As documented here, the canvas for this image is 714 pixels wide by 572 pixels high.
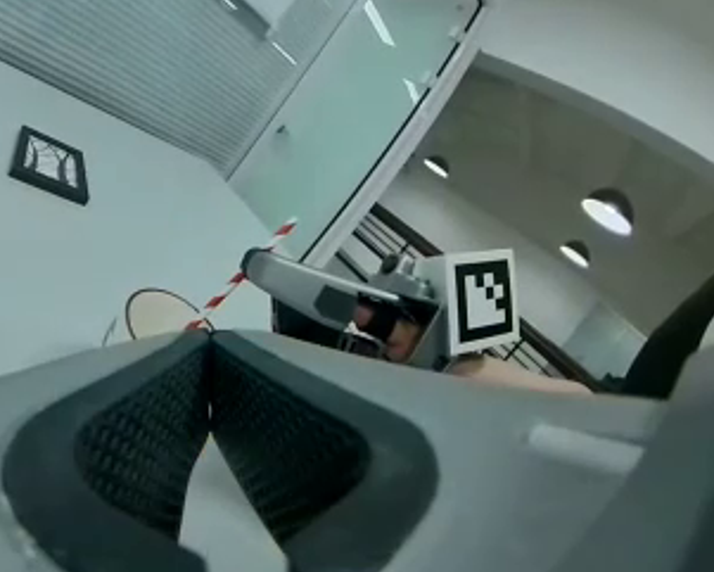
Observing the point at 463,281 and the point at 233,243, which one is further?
the point at 233,243

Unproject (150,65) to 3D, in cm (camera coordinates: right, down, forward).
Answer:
(-54.4, -60.0, 74.0)

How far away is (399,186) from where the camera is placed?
684.4 centimetres

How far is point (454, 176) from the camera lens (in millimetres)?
6316

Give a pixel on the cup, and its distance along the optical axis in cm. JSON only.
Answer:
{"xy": [155, 314], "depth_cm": 23.2}

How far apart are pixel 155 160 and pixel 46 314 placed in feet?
2.000

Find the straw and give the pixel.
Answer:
[217, 302]

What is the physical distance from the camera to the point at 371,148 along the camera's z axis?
203.0 cm

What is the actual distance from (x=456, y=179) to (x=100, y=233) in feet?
21.383

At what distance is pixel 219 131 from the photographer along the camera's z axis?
1098mm

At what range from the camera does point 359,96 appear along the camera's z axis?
167.2 cm

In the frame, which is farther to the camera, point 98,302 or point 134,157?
point 134,157

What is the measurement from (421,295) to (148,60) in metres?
0.963

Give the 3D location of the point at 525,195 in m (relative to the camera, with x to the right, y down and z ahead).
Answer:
(2.758, -1.269, 5.919)

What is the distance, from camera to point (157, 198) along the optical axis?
0.570m

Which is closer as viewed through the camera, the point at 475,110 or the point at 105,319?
the point at 105,319

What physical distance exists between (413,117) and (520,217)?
4.686 meters

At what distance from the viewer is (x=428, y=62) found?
1885mm

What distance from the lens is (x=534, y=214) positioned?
5985 millimetres
